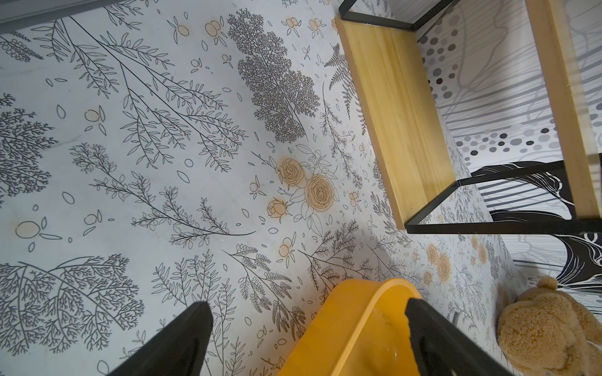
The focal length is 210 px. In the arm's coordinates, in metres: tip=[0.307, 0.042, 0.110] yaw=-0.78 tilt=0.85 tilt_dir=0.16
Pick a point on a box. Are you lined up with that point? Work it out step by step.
Box: pixel (355, 325)
Spot straight below the gripper: (237, 273)
Error right in the image ≈ 0.071 m
Error up in the image ≈ -0.033 m
Image right, in the arm's axes = (cos(yaw), sin(yaw)) = (cos(-0.78), sin(-0.78)) = (0.711, -0.703)
Image up, in the arm's axes = (-sin(yaw), cos(yaw)) = (0.703, 0.711)
Move = error right × image right + error up × image up = 0.071 × (0.711, -0.703) + (-0.033) × (0.703, 0.711) = (0.027, -0.073) m
Goal = tip + move = (0.307, 0.042) + (0.027, -0.073) = (0.334, -0.031) m
Distance to move = √(0.027² + (-0.073)²) = 0.078 m
Lined up (within 0.02 m)? 0.078 ≥ 0.02, so no
